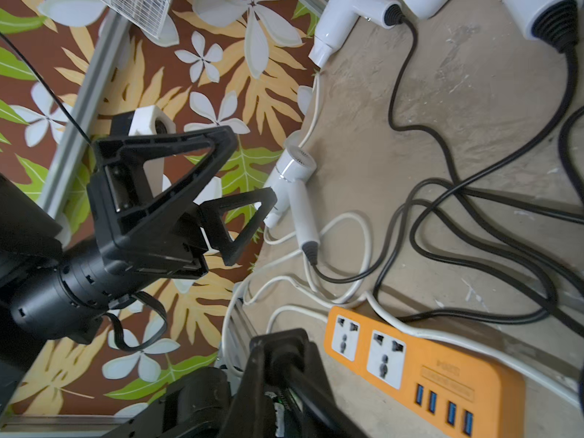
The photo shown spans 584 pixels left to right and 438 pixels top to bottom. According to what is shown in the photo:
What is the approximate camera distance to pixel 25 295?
0.552 ft

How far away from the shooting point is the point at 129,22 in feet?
1.47

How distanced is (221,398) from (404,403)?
0.678ft

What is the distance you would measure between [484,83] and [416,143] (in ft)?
0.24

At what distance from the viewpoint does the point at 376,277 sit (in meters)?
0.29

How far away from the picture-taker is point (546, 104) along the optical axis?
20.4cm

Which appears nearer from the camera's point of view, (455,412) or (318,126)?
(455,412)

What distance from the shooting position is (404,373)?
20.2cm

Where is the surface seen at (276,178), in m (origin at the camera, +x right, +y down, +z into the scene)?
(-0.030, -0.072, 0.465)

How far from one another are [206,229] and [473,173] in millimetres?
253

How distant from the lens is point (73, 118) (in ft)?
1.25

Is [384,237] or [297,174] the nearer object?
[384,237]

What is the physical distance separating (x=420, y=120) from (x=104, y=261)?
0.33m

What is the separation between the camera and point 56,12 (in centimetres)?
40.8

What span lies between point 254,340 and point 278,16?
71.6cm

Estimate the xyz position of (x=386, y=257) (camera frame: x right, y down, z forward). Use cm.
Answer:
(10.5, 4.0, 28.4)

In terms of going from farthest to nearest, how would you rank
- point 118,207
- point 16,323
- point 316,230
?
point 316,230, point 16,323, point 118,207

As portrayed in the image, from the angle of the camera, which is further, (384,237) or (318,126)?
(318,126)

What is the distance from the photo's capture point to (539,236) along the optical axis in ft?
0.60

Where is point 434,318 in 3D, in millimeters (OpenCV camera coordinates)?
(123, 81, 225)

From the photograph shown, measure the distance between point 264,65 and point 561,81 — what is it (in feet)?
1.79

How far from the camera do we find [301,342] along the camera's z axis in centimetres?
9.1

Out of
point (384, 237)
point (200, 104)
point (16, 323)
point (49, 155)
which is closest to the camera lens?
point (16, 323)
